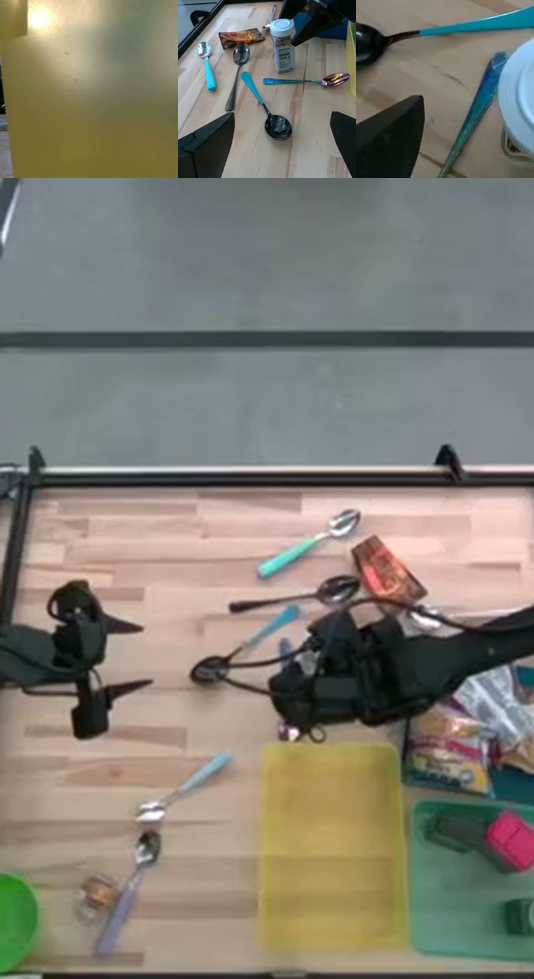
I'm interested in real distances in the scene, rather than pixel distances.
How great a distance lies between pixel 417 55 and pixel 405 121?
13.9 centimetres

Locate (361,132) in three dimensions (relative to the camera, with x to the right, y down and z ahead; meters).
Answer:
(-0.021, 0.011, 0.083)

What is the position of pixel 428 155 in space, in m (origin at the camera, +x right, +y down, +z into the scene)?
(-0.010, 0.043, 0.204)

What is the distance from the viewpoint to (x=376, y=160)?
0.268ft

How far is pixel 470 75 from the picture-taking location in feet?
0.701

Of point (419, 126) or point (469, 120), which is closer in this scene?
point (419, 126)

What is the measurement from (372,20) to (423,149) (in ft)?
0.374

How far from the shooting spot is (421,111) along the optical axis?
110mm

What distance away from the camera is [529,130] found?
8.9 centimetres

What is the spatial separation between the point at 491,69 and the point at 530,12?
55mm

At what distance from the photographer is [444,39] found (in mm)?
228

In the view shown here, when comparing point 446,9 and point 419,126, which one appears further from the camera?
point 446,9

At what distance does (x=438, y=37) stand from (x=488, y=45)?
40 millimetres

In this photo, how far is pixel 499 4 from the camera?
0.226 meters

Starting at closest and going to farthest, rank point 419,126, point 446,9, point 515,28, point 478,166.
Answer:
point 419,126, point 478,166, point 515,28, point 446,9

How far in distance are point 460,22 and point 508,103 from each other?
147 millimetres

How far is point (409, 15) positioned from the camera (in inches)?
9.51

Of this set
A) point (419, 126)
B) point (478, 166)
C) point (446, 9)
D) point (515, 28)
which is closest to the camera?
point (419, 126)

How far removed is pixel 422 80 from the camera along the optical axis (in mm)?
221

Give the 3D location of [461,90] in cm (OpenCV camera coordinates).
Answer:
(1.2, 0.1, 21.2)

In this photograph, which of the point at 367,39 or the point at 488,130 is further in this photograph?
the point at 367,39

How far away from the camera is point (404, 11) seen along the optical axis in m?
0.244
